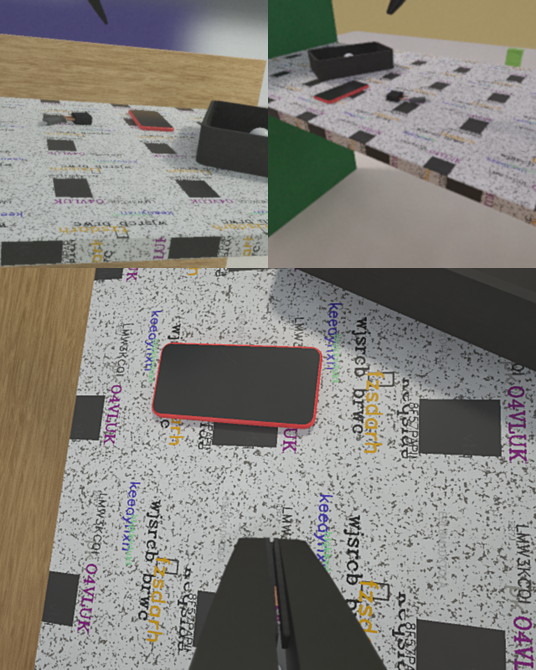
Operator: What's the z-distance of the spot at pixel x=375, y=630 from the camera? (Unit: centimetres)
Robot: Approx. 27.6 centimeters.
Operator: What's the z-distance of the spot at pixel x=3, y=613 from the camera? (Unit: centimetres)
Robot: Approx. 62.0 centimeters.
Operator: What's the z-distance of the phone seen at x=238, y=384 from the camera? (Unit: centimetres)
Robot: Approx. 31.1 centimeters.
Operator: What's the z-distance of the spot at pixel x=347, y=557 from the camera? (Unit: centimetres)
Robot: Approx. 28.7 centimeters.
